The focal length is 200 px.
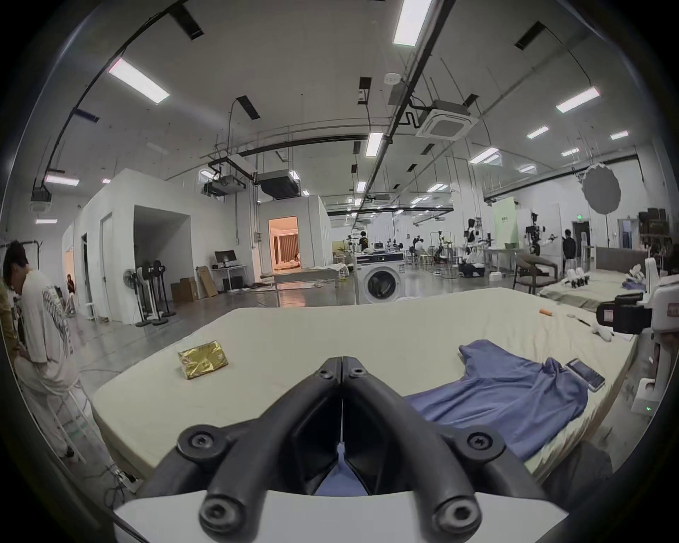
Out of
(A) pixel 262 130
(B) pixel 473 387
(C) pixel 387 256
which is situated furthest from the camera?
(A) pixel 262 130

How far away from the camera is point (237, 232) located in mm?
6481

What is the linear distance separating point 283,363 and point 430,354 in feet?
1.579

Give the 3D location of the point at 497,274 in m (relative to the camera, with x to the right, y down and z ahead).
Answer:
(3.664, 0.068, 3.758)

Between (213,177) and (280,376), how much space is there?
22.271ft

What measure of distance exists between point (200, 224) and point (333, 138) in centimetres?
447.3

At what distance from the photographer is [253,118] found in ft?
15.323

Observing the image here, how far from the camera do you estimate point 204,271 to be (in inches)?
192.45

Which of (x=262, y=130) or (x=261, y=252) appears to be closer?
(x=262, y=130)

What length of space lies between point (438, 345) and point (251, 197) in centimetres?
746.4

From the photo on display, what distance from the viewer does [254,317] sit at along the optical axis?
3.583ft

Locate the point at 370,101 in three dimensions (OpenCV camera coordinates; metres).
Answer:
(0.911, -5.096, 4.508)

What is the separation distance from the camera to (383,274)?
2444 millimetres

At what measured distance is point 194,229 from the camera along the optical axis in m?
4.659

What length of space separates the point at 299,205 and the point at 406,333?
724.2 centimetres

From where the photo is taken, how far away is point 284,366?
57.9 centimetres

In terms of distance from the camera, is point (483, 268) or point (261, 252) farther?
point (261, 252)

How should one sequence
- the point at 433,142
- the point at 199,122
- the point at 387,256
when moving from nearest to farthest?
the point at 387,256, the point at 199,122, the point at 433,142

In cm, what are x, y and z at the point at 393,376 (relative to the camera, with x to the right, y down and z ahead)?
(14.6, 28.8, 49.3)

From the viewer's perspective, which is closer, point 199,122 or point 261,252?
point 199,122

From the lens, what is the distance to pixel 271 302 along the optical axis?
4.100 m

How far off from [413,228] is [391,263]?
6745 millimetres

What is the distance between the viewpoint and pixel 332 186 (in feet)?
28.775
